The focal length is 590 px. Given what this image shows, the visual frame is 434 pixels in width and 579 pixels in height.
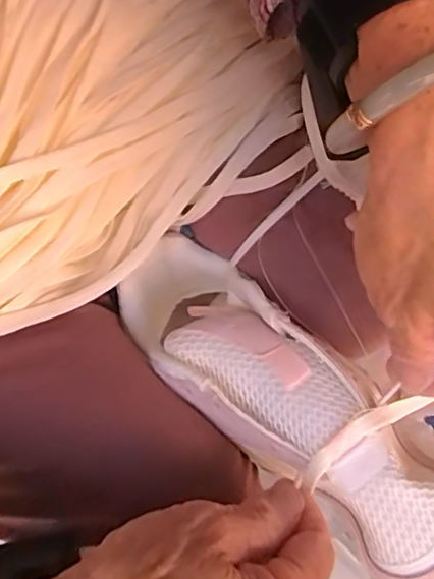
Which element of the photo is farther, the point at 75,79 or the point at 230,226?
the point at 230,226

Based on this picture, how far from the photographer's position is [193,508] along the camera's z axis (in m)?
0.230

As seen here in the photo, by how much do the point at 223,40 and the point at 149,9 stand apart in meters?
0.042

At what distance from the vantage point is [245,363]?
0.956 feet

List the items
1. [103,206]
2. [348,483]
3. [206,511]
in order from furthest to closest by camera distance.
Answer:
[103,206]
[348,483]
[206,511]

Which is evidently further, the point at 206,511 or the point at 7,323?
the point at 7,323

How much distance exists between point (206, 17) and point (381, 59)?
0.460 feet

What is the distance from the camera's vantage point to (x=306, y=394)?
0.924ft

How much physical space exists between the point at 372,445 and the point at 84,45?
23.1 centimetres

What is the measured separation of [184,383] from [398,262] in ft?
0.432

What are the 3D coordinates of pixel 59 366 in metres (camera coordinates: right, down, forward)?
(-0.073, 0.035, 0.288)

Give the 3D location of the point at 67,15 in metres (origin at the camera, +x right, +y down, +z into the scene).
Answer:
(-0.073, -0.134, 0.276)

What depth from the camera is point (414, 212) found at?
19.6 cm

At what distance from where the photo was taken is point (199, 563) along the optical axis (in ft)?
0.697

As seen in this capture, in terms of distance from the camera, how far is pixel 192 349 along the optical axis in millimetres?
302

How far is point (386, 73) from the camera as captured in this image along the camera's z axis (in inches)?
7.42

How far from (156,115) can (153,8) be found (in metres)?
0.054

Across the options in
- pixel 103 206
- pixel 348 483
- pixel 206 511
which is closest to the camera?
pixel 206 511

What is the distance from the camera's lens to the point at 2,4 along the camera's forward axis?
271mm

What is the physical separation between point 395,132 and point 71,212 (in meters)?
0.166

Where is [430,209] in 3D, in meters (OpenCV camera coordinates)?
(0.073, -0.028, 0.195)

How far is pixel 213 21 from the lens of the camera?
298mm

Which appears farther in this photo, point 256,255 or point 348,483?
point 256,255
